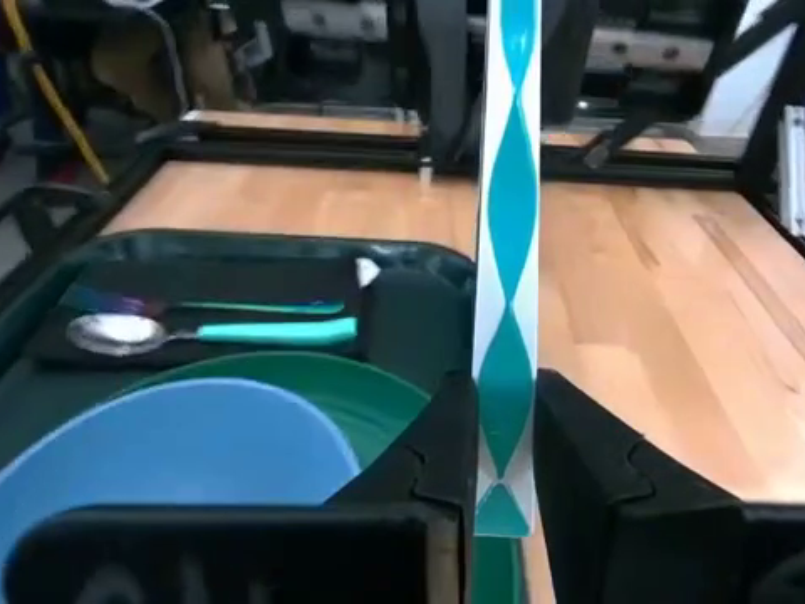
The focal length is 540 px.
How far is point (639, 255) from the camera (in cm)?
55.2
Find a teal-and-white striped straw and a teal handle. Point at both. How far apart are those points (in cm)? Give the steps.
Teal-and-white striped straw: at (507, 252), depth ≈ 10.1 cm
Teal handle: at (280, 333), depth ≈ 40.1 cm
Gap across the image ≈ 13.8 cm
Depth gap = 40.1 - 10.1 = 30.0 cm
Straight-line distance = √(gap across the image² + depth gap²) = √(13.8² + 30.0²) = 33.0 cm
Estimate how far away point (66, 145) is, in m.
2.168
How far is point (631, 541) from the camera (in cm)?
6.1
